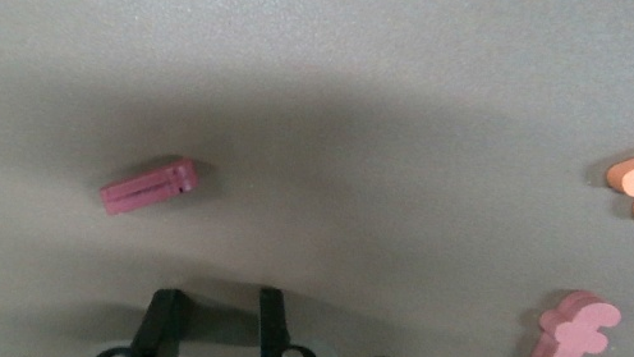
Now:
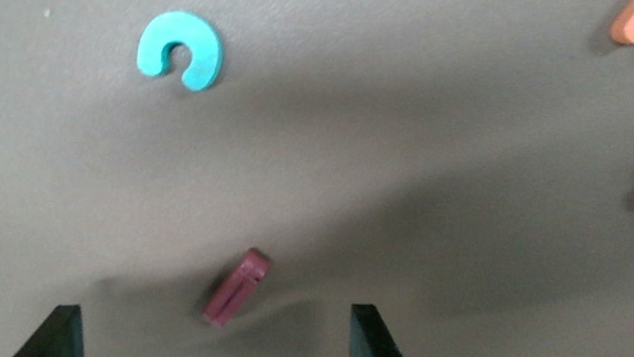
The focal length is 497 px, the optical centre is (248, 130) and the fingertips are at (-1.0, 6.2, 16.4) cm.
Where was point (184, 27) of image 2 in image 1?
out of view
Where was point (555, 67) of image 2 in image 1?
[549, 168]
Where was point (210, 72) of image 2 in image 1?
out of view
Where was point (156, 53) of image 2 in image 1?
out of view
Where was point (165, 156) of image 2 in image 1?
[164, 17]
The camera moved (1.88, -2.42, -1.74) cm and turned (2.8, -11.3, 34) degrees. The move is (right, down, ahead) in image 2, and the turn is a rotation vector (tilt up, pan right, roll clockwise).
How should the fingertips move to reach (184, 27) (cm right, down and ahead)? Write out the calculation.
In image 1: out of view, so can't triangulate
Estimated depth ~ 14.6 cm
Right of the camera = (x - centre x) * depth / focal length = (184 - 248) * 14.6 / 497 = -1.9 cm
Down from the camera = (y - centre y) * depth / focal length = (27 - 130) * 14.6 / 497 = -3.0 cm
Offset = (right, down, depth) - fingertips = (-1.9, -3.0, 14.6) - (-1.0, 6.2, 16.4) = (-0.9, -9.2, -1.8) cm
Would closing now pinch that exact spot? no
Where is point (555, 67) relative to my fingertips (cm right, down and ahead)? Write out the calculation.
In image 1: (549, 168)
Lens distortion: small
With the camera's turn undone = (549, 168) rotated by (-2.8, 11.3, -34) degrees = (667, -34)
Disparity in x = 667 - 555 = 112 px
Pixels from centre = 667 - 248 = 419 px
Depth = (focal length * move right - pixels from centre * move ahead) / disparity = (497 * 1.88 - 419 * (-1.74)) / 112 = (934.36 - (-729.06)) / 112 = 1663.42 / 112 = 14.9 cm
Right of the camera ~ 9.4 cm
Down from the camera ~ -1.9 cm
Offset = (right, down, depth) - fingertips = (9.4, -1.9, 14.9) - (-1.0, 6.2, 16.4) = (10.4, -8.1, -1.5) cm
Would closing now pinch that exact spot? no
